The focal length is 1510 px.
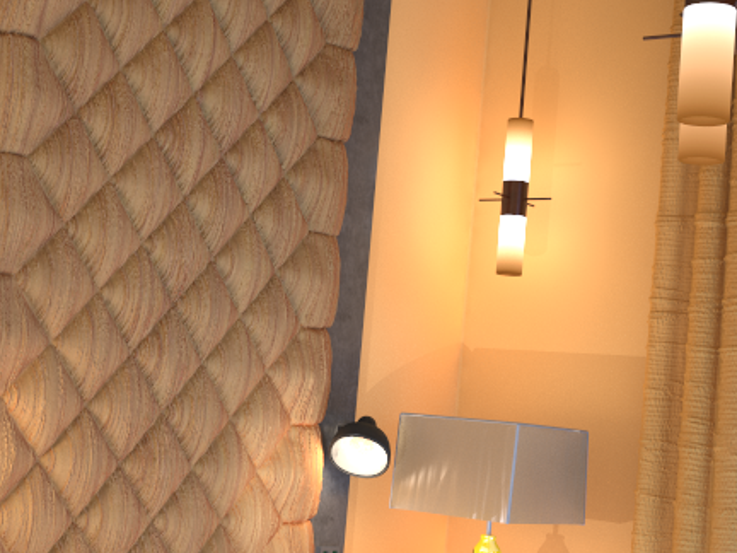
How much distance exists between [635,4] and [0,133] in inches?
101

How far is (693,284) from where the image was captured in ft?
15.7

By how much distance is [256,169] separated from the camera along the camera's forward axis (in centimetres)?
433

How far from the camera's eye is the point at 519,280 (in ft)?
17.7

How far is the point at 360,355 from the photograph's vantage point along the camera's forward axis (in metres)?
4.95

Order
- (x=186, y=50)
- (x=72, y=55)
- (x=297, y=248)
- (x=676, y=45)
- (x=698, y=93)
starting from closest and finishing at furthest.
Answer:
(x=698, y=93), (x=72, y=55), (x=186, y=50), (x=297, y=248), (x=676, y=45)

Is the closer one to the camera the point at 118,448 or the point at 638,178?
the point at 118,448

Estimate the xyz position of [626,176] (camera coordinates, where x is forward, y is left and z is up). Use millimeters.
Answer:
(5207, -864, 337)

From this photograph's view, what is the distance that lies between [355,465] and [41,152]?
1.58m

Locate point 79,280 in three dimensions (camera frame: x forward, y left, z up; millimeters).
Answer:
(3752, 726, -11)

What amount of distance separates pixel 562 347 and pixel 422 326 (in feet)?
1.57

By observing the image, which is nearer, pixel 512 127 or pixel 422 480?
pixel 422 480

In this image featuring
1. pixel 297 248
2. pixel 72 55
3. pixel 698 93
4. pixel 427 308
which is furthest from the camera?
pixel 427 308

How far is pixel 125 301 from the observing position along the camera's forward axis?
3.90m

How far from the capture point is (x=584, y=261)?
525 centimetres

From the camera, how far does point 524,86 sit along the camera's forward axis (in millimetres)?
5242

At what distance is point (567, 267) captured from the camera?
5.29m

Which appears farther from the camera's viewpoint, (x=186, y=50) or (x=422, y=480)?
(x=422, y=480)

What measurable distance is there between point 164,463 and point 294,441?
604mm

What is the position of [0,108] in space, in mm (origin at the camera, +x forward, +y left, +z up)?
(3536, 874, 401)

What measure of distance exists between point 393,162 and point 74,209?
1.58 m

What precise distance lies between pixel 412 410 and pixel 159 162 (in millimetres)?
1596

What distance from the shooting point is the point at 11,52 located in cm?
356
